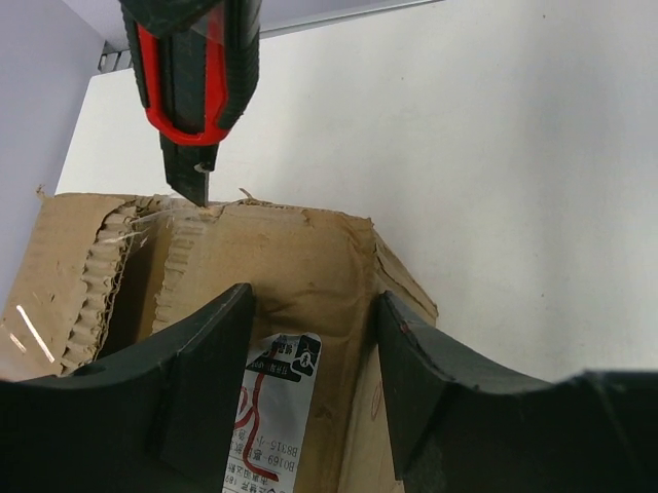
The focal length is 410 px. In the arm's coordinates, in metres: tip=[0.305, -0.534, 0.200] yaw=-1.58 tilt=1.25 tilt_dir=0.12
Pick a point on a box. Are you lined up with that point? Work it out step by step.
Box: at (117, 267)
Where the gripper would land, going straight down: (313, 297)
Gap right in the image: about -0.073 m
Gap up in the image: about 0.011 m
Image right, in the arm's axes = (cos(yaw), sin(yaw)) = (cos(-1.58), sin(-1.58)) = (-0.009, -1.000)
Image up, in the arm's axes = (-sin(yaw), cos(yaw)) = (1.000, -0.009)
Move = gap right * image right + gap up * image up = -0.073 * (-0.009, -1.000) + 0.011 * (1.000, -0.009) = (0.012, 0.073) m
Goal = tip + move = (0.305, -0.534) + (0.012, 0.073) = (0.317, -0.461) m
Distance to move = sqrt(0.012^2 + 0.073^2) = 0.074 m
Lined up (within 0.02 m)? 0.074 >= 0.02, so no
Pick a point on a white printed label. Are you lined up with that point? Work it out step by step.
White printed label: at (282, 367)
Where the gripper would land, going straight down: (313, 297)
Gap right in the image: about -0.005 m
Gap up in the image: about -0.026 m
Image right, in the arm's axes = (cos(yaw), sin(yaw)) = (cos(-1.58), sin(-1.58)) = (-0.009, -1.000)
Image up, in the arm's axes = (-sin(yaw), cos(yaw)) = (1.000, -0.009)
Move = gap right * image right + gap up * image up = -0.005 * (-0.009, -1.000) + (-0.026) * (1.000, -0.009) = (-0.026, 0.005) m
Goal = tip + move = (0.305, -0.534) + (-0.026, 0.005) = (0.279, -0.529) m
Distance to move = sqrt((-0.026)^2 + 0.005^2) = 0.026 m
Lined up (within 0.02 m)? 0.026 >= 0.02, so no
